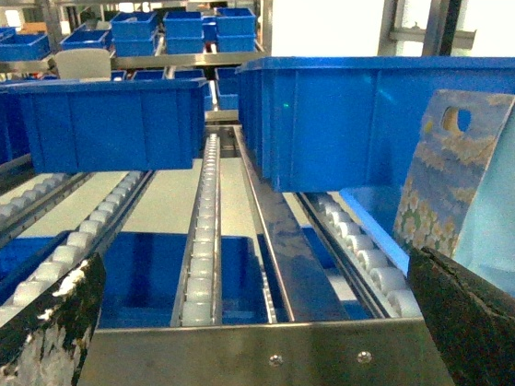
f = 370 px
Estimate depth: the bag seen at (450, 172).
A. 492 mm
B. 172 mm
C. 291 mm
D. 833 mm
C.
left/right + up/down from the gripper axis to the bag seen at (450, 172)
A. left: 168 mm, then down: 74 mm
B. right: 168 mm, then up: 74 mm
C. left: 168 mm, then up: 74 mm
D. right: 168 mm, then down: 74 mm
D.
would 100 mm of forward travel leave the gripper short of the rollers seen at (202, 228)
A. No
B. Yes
B.
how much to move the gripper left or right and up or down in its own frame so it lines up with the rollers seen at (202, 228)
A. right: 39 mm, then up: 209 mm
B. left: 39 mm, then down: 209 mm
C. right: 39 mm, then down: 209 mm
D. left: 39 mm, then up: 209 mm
B.
